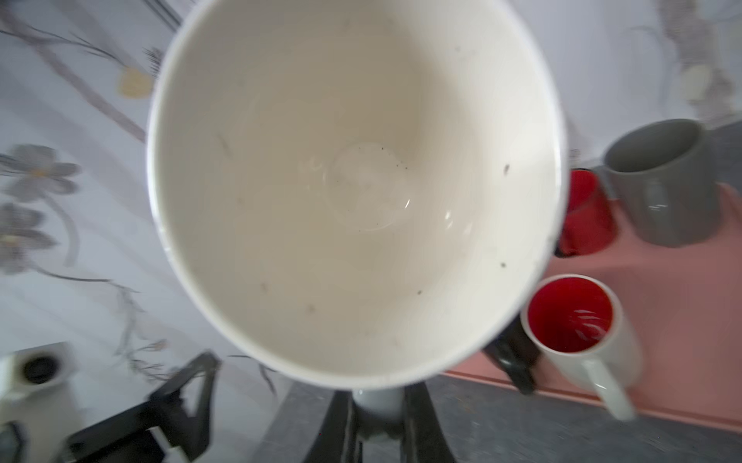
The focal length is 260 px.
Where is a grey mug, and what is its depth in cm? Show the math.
Position in the image: (673, 185)
Opposite edges: (647, 125), (687, 244)
Size in the image = √((687 − 647)² + (244 − 125)²) = 126 px
Physical size ≈ 13.4 cm
Depth = focal length × physical size / size in the image = 260 × 13.4 / 126 = 27.7 cm
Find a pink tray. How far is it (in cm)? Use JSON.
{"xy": [678, 288], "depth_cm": 27.4}
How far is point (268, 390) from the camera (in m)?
0.683
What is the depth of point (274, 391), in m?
0.692
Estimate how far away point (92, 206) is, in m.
0.548
